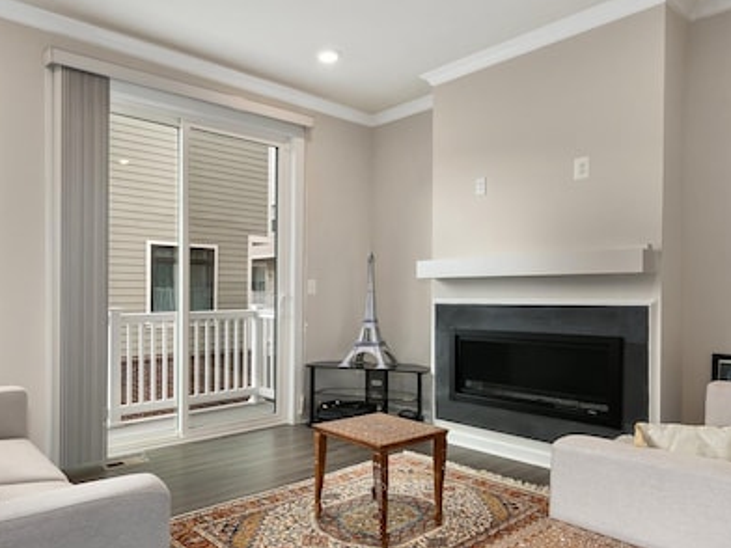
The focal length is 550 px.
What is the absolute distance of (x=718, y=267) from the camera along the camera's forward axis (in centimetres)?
341

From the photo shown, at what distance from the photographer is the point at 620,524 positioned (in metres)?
1.58

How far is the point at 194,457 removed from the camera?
145 inches

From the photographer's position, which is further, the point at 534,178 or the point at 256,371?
the point at 256,371

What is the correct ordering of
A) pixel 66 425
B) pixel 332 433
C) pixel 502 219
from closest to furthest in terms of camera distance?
pixel 332 433 < pixel 66 425 < pixel 502 219

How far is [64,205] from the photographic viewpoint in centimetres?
332

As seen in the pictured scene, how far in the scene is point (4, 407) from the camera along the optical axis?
2.50 m

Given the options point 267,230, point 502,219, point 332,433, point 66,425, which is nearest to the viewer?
point 332,433

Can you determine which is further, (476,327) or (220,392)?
(220,392)

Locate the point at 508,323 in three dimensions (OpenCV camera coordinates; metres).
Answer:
(0.97, 0.35, 3.90)

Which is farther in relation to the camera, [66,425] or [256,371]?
[256,371]

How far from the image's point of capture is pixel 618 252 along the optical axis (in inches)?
130

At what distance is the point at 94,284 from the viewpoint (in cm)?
344

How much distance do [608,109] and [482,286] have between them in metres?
1.38

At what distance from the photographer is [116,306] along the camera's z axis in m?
4.40

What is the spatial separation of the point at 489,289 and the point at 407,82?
188 centimetres

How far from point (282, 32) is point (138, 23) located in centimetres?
92

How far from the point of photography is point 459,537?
2519mm

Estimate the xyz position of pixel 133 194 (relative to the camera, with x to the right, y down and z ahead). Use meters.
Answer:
(-1.91, -0.65, 4.40)

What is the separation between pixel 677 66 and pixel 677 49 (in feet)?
0.31

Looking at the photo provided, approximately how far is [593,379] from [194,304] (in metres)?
2.99

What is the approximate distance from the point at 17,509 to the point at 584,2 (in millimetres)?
3763

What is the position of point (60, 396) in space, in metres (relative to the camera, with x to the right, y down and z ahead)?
(-1.91, 0.76, 3.28)
